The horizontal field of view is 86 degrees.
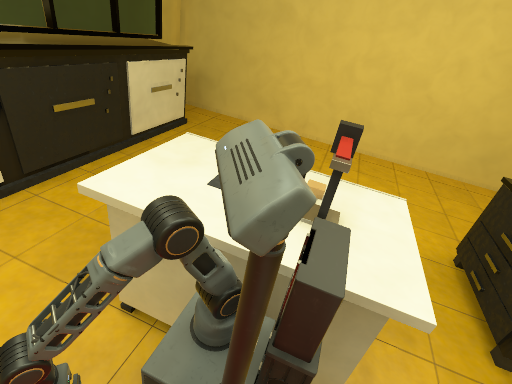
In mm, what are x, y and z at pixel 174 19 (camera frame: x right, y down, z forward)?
(-1428, -3022, 4784)

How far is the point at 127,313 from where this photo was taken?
1.639m

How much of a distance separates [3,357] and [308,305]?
1.736 ft

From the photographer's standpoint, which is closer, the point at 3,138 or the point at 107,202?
the point at 107,202

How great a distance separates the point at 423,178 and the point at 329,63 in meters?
2.372

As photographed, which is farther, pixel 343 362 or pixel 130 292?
pixel 130 292

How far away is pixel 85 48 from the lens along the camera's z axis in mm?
2510

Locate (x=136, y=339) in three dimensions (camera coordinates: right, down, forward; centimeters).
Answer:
(-66.5, 82.1, 152.1)

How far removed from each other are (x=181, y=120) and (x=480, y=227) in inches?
160.58

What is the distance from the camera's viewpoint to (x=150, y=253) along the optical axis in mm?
488

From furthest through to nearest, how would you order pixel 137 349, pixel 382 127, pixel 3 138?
pixel 382 127
pixel 3 138
pixel 137 349

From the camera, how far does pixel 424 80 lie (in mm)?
4078

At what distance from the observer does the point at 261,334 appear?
846 mm

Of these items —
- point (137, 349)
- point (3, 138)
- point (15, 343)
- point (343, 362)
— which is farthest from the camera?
point (3, 138)

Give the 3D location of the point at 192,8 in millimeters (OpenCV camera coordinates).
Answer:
(-1109, -3204, 4769)

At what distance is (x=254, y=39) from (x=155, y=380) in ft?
16.415

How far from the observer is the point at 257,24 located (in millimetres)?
4525

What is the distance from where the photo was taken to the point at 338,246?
0.598 meters

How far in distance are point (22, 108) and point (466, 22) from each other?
517.9 centimetres

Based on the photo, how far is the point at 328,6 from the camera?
13.411 ft

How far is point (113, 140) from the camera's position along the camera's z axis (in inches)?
128.74

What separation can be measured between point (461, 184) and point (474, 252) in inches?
104.78
